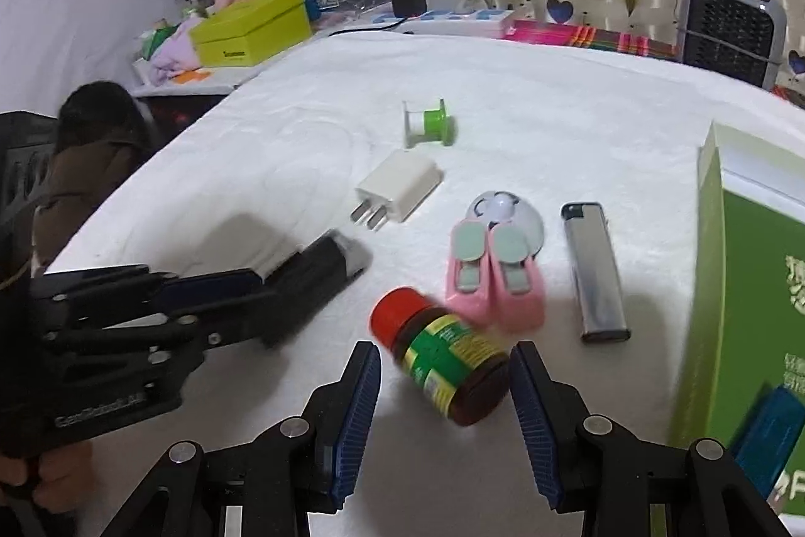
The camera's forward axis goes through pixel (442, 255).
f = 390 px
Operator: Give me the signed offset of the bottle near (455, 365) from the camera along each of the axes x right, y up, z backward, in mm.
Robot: (5, -36, -123)
